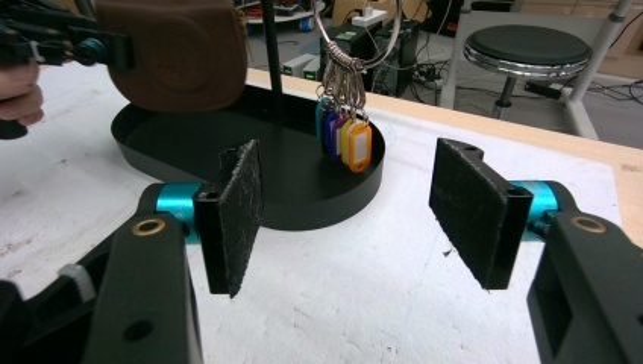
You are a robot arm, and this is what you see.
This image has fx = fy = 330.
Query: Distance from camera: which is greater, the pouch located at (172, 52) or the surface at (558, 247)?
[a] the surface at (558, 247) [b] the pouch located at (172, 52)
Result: b
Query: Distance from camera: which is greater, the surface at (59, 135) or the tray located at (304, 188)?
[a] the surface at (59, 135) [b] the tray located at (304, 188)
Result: a
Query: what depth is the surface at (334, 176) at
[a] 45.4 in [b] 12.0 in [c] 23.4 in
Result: b
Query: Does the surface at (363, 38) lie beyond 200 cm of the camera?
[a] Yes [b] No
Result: b
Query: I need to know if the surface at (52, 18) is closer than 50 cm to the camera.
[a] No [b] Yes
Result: b
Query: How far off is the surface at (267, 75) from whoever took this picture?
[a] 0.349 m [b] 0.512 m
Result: b
